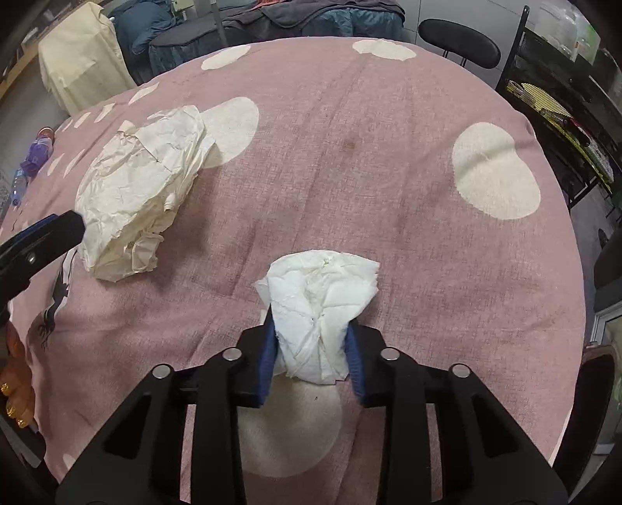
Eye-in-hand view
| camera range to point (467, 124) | 11.3 centimeters |
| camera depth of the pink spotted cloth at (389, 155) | 12.3 centimeters |
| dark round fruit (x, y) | not in this picture |
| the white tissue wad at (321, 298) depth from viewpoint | 10.6 centimeters |
